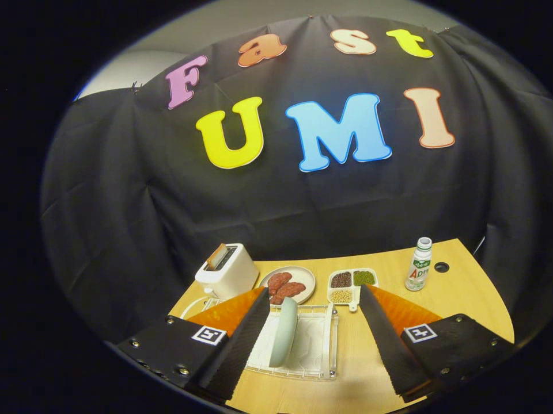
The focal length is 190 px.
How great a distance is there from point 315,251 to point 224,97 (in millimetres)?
809

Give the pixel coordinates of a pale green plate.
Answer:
(284, 331)

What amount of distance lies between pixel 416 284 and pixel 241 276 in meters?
0.524

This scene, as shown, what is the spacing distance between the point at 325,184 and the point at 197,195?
53.7 cm

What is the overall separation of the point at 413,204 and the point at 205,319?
0.742 m

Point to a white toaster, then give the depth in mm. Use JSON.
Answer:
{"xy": [227, 270], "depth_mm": 509}

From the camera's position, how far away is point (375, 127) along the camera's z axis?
20.16 inches

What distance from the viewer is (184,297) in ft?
2.014

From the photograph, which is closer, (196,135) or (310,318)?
(310,318)

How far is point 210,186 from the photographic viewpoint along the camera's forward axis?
0.746 m

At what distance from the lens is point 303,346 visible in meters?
0.324

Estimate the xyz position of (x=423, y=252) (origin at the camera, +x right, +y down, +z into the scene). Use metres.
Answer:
(0.334, 0.120, 0.326)

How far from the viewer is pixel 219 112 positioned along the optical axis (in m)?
0.615

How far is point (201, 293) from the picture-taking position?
0.624 meters

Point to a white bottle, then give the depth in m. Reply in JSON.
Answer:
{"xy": [419, 264], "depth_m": 0.335}

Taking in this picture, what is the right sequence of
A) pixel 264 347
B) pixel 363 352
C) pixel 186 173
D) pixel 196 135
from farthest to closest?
pixel 186 173 > pixel 196 135 > pixel 264 347 > pixel 363 352

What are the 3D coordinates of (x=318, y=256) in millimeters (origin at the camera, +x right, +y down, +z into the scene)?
(174, 241, 762)

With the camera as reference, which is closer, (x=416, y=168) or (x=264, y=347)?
(x=264, y=347)

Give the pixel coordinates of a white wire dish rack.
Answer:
(321, 345)

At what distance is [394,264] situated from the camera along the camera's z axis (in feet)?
1.672

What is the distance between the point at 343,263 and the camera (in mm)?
610

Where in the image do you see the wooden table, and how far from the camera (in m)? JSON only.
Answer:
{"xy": [462, 299], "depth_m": 0.251}
